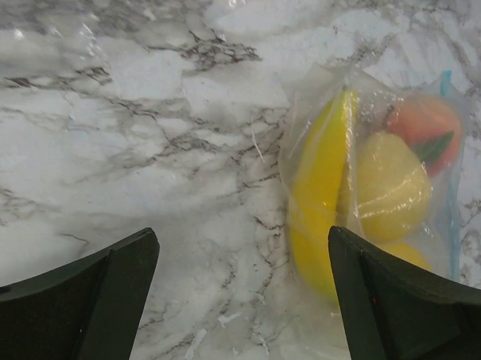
Operator: Suppose the robot spins its wrist half a turn around the camera's viewing axis. Would the pink-yellow peach at pixel (425, 128) then appear right or left of the yellow banana at pixel (318, 183)?
Robot: left
Operator: Which of the pink-yellow peach at pixel (425, 128) or the yellow banana at pixel (318, 183) would come nearer the other if slid rightward in the camera's view?
Robot: the yellow banana
Operator: Hooking the lemon at pixel (389, 187) and towing it leftward across the picture would take it which way, toward the centre or away from the centre?
Robot: toward the centre
